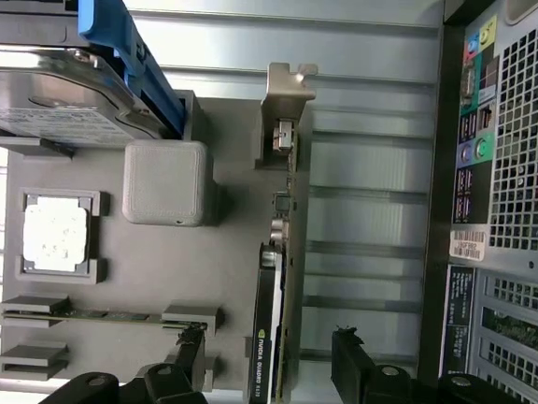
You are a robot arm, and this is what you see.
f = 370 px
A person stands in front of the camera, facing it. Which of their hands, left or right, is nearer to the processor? Right.
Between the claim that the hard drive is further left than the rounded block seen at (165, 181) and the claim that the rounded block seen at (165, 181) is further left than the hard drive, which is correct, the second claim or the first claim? The first claim.
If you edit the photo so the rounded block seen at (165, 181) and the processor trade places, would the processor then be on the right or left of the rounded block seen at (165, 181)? Right.
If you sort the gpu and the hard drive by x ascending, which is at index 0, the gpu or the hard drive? The hard drive.
